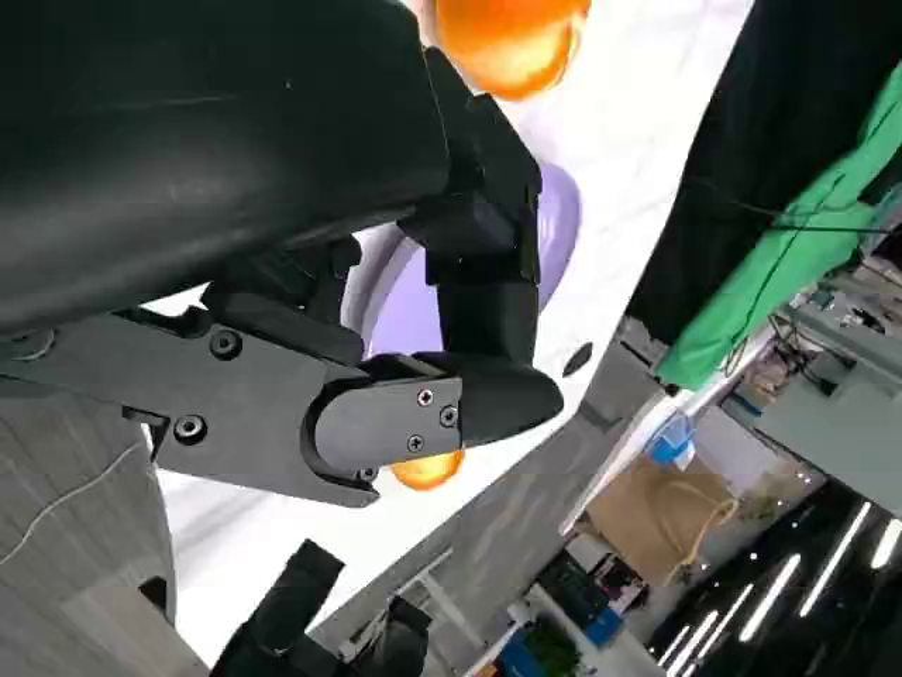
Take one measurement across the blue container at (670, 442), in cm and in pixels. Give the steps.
Real span ≈ 12.4 cm
Edges: (653, 459), (689, 419)
Span in the image = sqrt((689 - 653)^2 + (459 - 419)^2) = 54 px
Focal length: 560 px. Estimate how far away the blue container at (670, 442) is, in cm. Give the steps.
Depth = focal length * real span / span in the image = 560 * 12.4 / 54 = 128.6 cm
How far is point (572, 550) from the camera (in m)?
5.120
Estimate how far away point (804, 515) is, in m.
4.365
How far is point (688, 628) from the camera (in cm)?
461.5
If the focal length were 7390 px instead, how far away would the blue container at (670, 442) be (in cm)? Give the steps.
Depth = focal length * real span / span in the image = 7390 * 12.4 / 54 = 1697.0 cm
